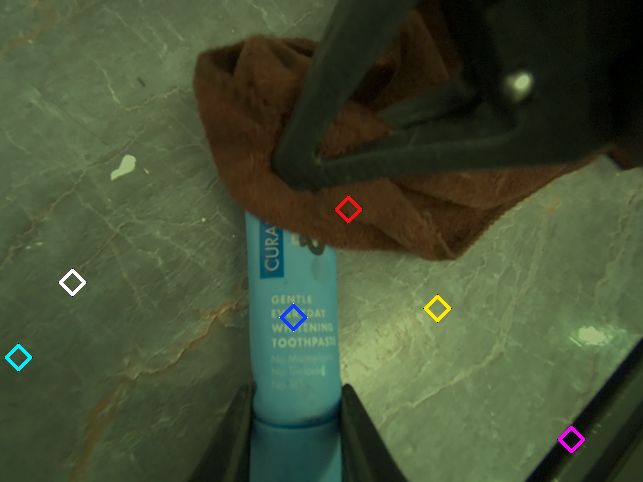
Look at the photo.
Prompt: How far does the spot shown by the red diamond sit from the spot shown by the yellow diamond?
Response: 0.065 m

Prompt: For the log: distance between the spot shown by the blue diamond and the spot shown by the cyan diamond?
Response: 0.093 m

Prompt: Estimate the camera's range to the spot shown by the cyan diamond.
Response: 0.079 m

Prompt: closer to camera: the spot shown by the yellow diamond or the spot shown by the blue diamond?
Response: The spot shown by the blue diamond

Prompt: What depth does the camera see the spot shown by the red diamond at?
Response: 0.095 m

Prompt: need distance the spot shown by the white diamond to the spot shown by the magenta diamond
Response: 0.216 m

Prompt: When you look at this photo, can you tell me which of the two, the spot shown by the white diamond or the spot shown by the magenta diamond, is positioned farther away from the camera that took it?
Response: The spot shown by the magenta diamond

